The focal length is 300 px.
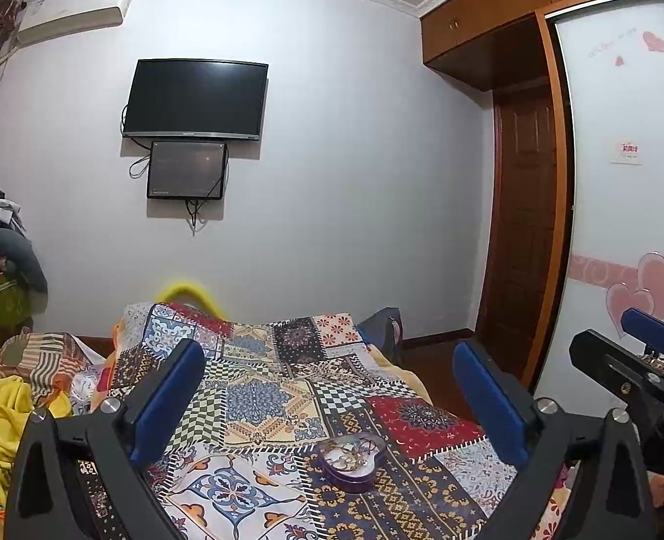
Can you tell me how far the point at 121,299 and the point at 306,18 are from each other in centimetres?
194.1

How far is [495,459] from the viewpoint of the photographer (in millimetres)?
340

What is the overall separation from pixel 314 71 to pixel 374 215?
0.94m

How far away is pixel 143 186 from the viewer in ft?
4.19

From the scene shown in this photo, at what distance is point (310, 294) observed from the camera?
1.73 m

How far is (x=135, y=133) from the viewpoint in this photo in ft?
3.74

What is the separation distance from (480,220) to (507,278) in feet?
1.64

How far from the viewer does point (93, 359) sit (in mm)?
723

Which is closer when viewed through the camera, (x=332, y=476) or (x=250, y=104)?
(x=332, y=476)

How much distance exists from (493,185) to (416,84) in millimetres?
954

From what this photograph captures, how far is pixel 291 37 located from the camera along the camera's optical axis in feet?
4.47

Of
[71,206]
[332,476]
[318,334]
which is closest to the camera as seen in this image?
[332,476]

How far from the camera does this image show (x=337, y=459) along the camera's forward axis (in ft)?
1.20

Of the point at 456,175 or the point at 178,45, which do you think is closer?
the point at 178,45

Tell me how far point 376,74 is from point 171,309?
5.662 ft

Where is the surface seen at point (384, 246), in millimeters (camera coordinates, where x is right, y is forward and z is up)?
(321, 1842, 146)

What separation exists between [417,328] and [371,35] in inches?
80.47

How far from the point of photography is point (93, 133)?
1.09m

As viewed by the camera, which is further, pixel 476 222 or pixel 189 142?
pixel 476 222

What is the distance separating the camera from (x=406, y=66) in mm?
1651

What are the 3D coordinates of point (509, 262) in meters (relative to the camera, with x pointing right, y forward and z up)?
(1.267, 1.897, 0.039)

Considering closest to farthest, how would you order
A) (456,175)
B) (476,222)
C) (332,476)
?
1. (332,476)
2. (456,175)
3. (476,222)

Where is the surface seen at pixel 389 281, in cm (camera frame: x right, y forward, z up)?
(36.3, 190.9, -7.1)
